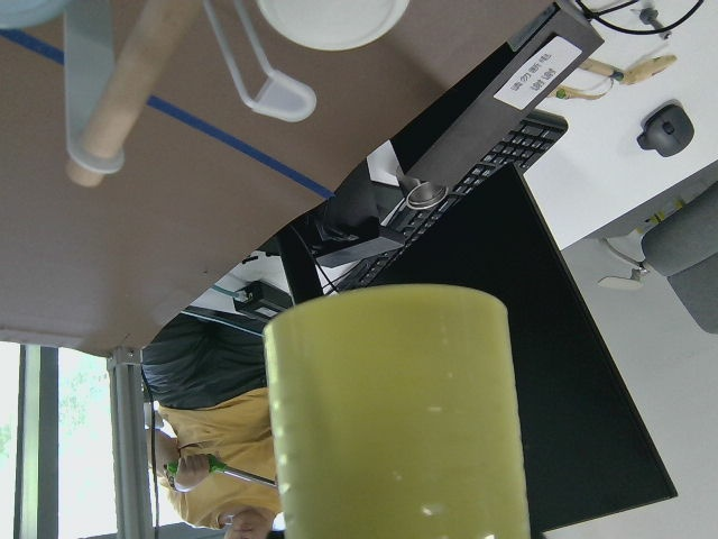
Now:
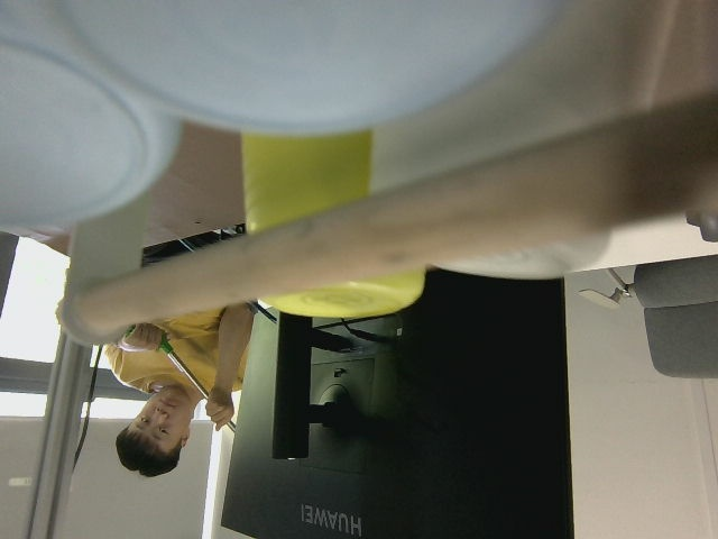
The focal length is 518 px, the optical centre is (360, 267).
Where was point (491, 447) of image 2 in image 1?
[527, 359]
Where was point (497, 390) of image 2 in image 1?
[512, 308]
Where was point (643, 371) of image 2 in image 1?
[694, 340]
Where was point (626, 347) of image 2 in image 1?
[669, 324]
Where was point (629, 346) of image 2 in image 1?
[672, 322]
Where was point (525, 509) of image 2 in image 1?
[576, 395]
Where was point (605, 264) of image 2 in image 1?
[595, 224]
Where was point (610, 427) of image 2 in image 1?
[690, 408]
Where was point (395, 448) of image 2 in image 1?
hidden
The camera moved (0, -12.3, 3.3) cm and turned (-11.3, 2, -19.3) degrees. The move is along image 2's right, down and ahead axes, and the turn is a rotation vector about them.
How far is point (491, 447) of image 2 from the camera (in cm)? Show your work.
In image 1: (527, 359)
Lens distortion: small
Without the rotation = (527, 359) rotated by (11.3, -2, 19.3) degrees = (482, 303)
Shift in y = 303 - 447 = -144 px
Pixels from centre = 303 - 267 = 36 px
Depth = (focal length · move down - pixels from centre · move ahead) / shift = (518 · (-12.3) - 36 · 3.3) / (-144) = (-6371.4 - 118.8) / (-144) = -6490.2 / (-144) = 45.1 cm
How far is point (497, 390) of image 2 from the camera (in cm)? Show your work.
In image 1: (512, 308)
Lens distortion: small
Without the rotation = (512, 308) rotated by (11.3, -2, 19.3) degrees = (487, 252)
Shift in y = 252 - 390 = -138 px
Pixels from centre = 252 - 267 = -15 px
Depth = (focal length · move down - pixels from centre · move ahead) / shift = (518 · (-12.3) - (-15) · 3.3) / (-138) = (-6371.4 - (-49.5)) / (-138) = -6321.9 / (-138) = 45.8 cm
